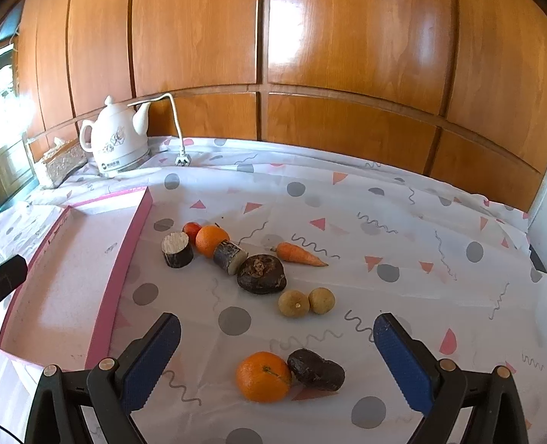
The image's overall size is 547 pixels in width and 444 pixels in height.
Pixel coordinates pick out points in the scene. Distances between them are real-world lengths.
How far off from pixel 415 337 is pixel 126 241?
1.121 feet

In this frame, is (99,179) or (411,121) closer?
(411,121)

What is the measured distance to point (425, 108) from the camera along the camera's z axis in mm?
363

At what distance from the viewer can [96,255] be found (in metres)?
0.254

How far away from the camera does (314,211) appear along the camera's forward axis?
0.353m

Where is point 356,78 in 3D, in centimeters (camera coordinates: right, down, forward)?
(15.9, -28.7, 37.8)

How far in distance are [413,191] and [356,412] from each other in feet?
1.149

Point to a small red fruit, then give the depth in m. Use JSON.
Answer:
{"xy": [192, 229], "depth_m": 0.271}

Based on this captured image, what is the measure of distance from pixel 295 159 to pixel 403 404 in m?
0.433

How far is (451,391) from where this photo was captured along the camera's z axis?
0.138 feet

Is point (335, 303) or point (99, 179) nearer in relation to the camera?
point (335, 303)

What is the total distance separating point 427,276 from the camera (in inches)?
9.83

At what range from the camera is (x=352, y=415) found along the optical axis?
0.128m

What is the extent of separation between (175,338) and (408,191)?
398 millimetres

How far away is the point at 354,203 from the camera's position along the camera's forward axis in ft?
1.206

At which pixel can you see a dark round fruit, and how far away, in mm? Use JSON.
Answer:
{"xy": [261, 274], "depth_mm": 223}

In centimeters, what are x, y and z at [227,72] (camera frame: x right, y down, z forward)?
(-10.1, -33.2, 43.6)

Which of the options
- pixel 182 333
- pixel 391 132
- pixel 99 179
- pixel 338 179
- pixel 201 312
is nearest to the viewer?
pixel 182 333

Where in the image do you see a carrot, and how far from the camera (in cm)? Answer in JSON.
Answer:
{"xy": [301, 254], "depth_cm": 26.3}

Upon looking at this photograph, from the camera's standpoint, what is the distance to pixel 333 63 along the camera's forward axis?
14.70 inches
